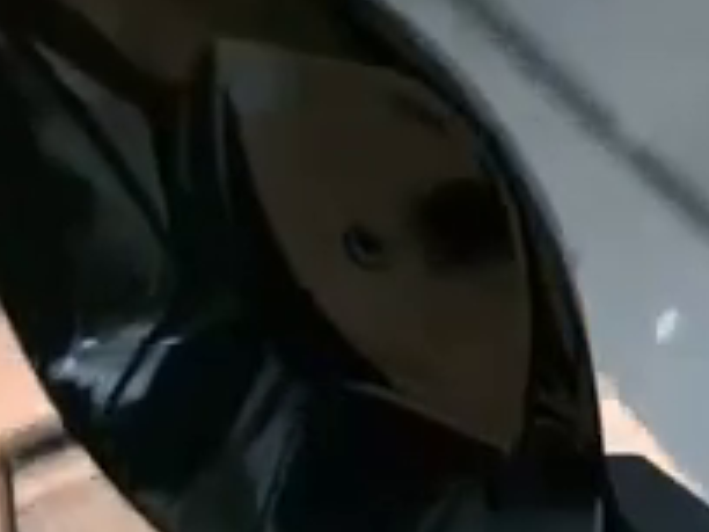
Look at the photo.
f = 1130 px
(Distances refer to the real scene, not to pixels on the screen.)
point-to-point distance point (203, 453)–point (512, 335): 0.046 m
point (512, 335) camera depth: 0.110 m
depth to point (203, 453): 0.137 m
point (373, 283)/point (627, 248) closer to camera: Point (373, 283)
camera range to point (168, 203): 0.126 m
